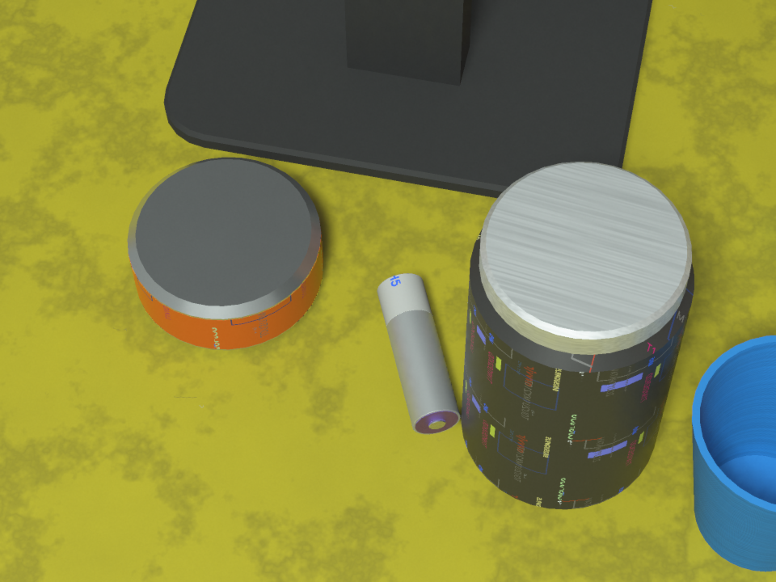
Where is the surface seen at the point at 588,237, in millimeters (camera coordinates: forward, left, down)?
(668, -73, -20)

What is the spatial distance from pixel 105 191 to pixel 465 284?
0.17m

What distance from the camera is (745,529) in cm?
71.1

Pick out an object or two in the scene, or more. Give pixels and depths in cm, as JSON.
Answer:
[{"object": "can", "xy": [226, 253], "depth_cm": 79.4}]

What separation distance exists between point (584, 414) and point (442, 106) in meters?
0.23

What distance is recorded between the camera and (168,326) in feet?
2.63

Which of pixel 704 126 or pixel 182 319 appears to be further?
pixel 704 126

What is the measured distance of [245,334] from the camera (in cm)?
79.5

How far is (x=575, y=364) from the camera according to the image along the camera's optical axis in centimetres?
66.1

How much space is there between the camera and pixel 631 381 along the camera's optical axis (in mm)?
675

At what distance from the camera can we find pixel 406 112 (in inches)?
34.04

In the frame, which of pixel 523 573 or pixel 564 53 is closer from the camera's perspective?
pixel 523 573

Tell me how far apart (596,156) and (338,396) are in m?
0.17

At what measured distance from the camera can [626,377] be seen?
2.199 ft

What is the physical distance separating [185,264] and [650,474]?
0.716 feet

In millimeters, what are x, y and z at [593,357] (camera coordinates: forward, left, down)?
(660, -74, 24)

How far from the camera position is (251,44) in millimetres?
887
